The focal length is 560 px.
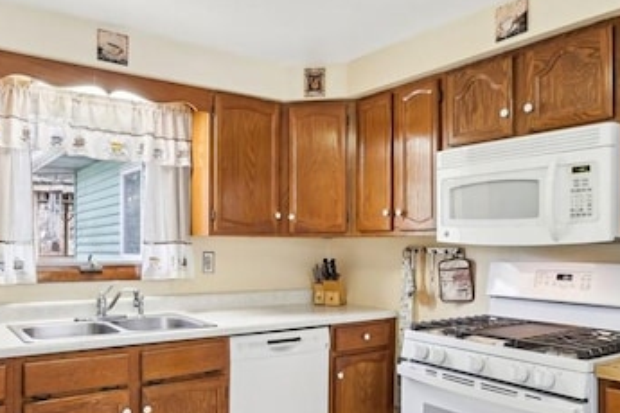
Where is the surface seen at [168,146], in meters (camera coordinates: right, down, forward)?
(-0.81, -0.33, 3.15)

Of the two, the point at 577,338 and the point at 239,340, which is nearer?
the point at 577,338

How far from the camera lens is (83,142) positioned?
2.88 metres

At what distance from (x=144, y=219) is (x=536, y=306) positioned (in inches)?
82.2

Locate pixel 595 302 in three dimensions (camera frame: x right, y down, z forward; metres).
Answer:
(1.20, 0.41, 2.36)

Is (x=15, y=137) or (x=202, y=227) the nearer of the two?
(x=15, y=137)

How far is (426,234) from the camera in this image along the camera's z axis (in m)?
2.87

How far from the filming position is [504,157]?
2.48m

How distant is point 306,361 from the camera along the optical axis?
287 cm

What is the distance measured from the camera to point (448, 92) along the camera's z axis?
2.82 meters

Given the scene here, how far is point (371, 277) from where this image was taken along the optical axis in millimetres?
3565

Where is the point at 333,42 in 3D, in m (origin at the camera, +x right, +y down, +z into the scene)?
(0.12, -0.86, 3.02)

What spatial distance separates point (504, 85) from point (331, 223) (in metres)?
1.22

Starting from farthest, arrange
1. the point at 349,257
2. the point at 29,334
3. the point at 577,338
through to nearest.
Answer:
1. the point at 349,257
2. the point at 29,334
3. the point at 577,338

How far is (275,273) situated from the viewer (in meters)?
3.58

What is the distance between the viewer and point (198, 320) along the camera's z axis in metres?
2.81

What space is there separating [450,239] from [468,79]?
765 millimetres

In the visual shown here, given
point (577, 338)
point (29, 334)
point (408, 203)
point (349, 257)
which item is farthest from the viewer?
point (349, 257)

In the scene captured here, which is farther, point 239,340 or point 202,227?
point 202,227

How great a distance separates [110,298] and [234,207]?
2.75 feet

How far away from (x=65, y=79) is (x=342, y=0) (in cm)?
133

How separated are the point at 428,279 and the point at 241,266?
1.14 m

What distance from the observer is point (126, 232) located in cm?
318
